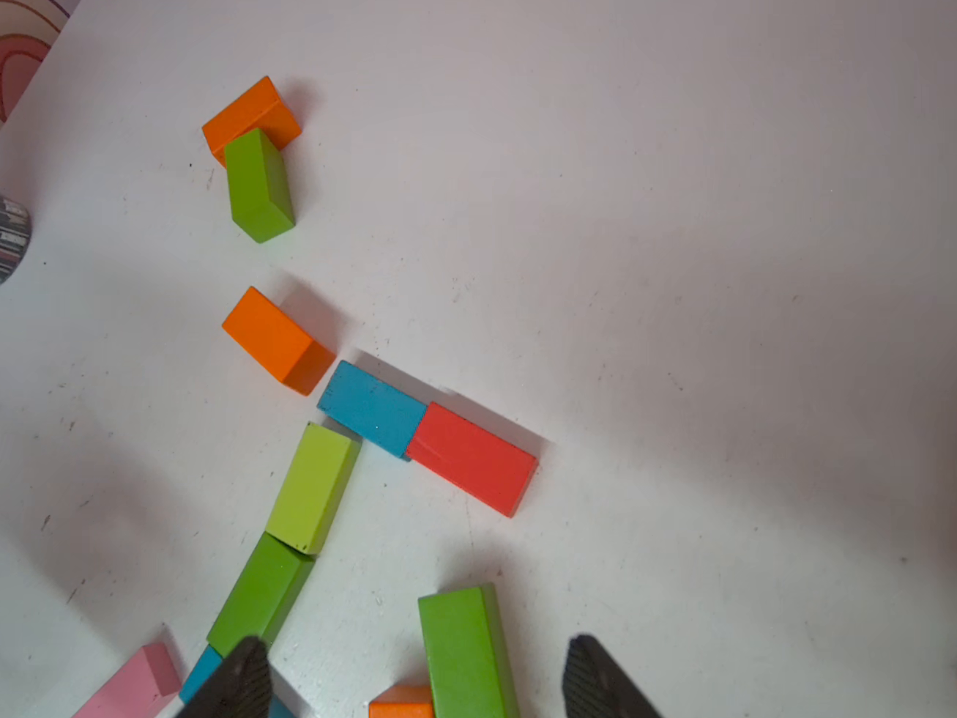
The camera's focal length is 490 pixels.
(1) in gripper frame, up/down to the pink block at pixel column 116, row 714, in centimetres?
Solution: Moving 17.8 centimeters down aligns it.
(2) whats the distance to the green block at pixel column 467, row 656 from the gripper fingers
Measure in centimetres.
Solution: I'd put it at 12.3 centimeters.
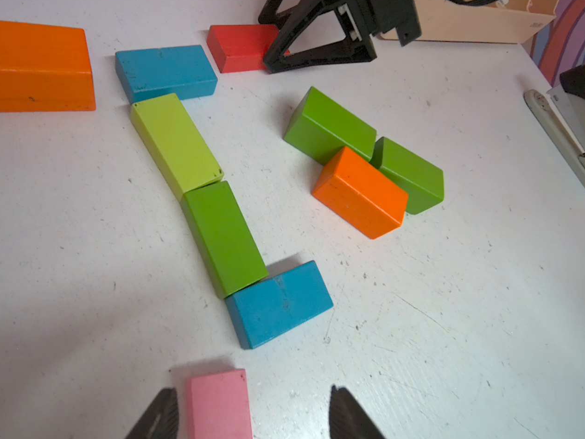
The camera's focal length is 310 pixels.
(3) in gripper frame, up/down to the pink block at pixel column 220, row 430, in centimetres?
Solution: Moving 5.5 centimeters down aligns it.
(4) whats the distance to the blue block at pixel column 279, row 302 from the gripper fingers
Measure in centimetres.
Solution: I'd put it at 8.3 centimeters.
